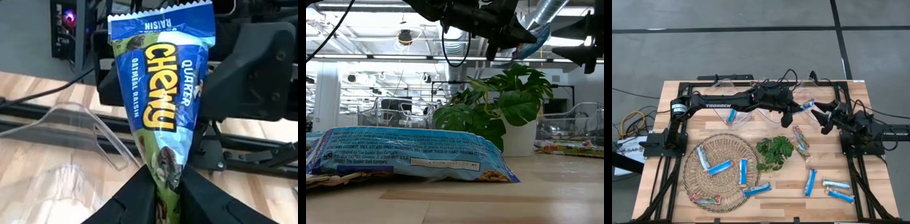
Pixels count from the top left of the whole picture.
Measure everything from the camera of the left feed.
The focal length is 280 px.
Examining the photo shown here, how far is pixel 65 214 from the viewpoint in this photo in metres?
0.352

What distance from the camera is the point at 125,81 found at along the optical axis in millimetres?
102

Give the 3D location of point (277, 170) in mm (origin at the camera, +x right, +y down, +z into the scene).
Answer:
(213, 96, 464)

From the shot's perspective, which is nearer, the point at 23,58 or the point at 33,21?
the point at 23,58

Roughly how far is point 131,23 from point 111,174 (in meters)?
0.340

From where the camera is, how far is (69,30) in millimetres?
2210

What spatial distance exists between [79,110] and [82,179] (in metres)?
0.160

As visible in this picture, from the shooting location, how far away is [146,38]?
0.345 ft

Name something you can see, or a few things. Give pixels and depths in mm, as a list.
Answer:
- blue granola bar [163,91]: 97 mm

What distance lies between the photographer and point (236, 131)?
21.95 inches

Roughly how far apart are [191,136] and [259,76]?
0.320 feet

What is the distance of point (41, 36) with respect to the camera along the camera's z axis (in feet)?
8.753

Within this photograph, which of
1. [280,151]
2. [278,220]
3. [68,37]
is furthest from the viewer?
[68,37]

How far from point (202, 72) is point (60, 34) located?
2342 millimetres

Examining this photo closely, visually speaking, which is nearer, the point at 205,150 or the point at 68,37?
the point at 205,150

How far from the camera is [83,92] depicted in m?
0.578

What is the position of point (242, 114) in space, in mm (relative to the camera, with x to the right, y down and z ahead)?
(52, 2, 159)

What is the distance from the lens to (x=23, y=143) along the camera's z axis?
17.35 inches
